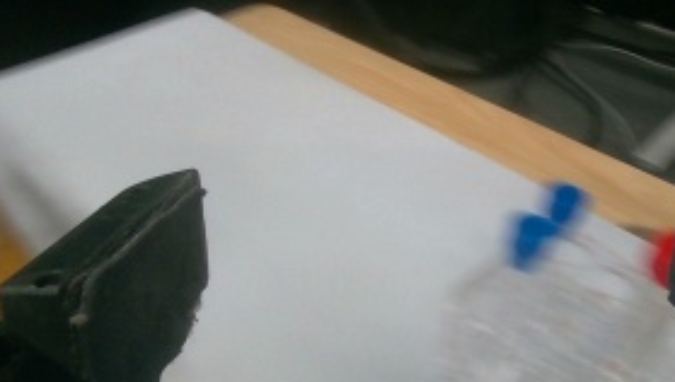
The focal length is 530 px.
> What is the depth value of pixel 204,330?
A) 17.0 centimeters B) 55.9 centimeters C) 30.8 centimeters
C)
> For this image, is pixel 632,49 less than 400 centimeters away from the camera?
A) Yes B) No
A)
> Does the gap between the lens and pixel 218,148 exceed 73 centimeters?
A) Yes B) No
B)
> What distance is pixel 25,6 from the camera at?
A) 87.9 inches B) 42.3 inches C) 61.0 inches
B)
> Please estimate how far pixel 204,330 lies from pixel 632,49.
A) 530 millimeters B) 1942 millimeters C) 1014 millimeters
B)
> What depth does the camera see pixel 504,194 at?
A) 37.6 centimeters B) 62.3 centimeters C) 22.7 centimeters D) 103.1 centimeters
A)
